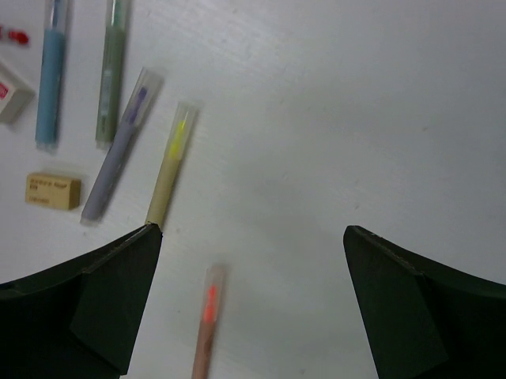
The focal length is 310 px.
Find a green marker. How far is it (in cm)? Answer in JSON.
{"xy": [115, 35], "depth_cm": 20.4}
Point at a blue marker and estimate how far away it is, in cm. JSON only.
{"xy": [50, 57], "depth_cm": 20.7}
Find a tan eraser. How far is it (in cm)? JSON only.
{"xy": [51, 191], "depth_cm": 21.5}
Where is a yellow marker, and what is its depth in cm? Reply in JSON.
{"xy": [185, 116], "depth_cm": 21.2}
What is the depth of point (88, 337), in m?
0.09
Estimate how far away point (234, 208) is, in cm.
21.9
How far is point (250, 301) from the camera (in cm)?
22.6
